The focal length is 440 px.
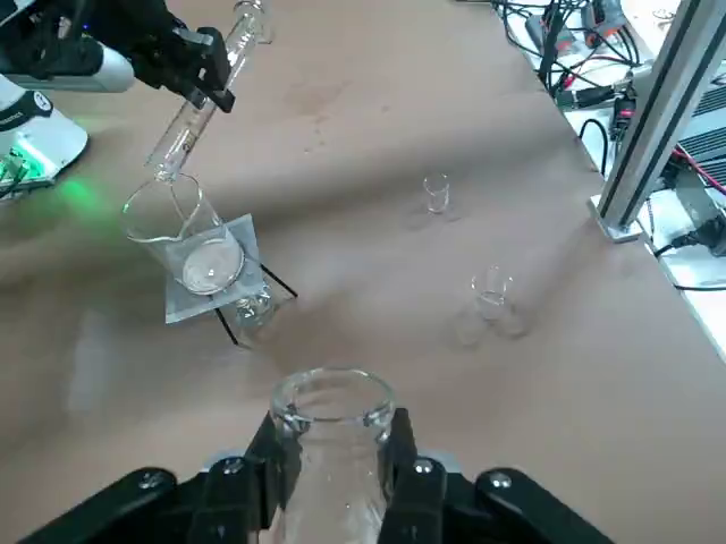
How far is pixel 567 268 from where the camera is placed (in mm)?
603

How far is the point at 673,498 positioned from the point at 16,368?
909 millimetres

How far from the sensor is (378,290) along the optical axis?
64.2 cm

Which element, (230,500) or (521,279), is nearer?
(230,500)

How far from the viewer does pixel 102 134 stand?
0.978 metres

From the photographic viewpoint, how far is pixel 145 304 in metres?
0.710

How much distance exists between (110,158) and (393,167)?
617 mm

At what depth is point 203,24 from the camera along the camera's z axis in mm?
1148

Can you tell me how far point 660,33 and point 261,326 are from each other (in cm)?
87.5

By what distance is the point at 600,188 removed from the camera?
2.155ft

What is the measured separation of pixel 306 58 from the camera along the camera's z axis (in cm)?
97.6

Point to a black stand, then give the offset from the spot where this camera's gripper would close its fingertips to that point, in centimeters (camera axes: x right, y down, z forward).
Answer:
(279, 281), offset (-11.3, -4.3, 47.2)

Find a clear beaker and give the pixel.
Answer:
[171, 221]

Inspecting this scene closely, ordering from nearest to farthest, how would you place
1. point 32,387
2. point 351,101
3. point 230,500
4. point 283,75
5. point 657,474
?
point 230,500 < point 657,474 < point 32,387 < point 351,101 < point 283,75

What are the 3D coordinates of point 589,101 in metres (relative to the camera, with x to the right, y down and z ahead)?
(0.386, -0.296, 0.748)

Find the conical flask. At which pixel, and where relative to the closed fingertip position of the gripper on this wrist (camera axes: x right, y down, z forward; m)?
(335, 465), offset (0.000, 0.000, -0.030)

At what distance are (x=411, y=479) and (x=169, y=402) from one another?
0.600 meters

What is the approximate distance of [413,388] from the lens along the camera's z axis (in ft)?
1.835

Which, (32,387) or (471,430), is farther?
(32,387)

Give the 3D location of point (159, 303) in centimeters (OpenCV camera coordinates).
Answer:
(-33.1, 4.7, 70.7)
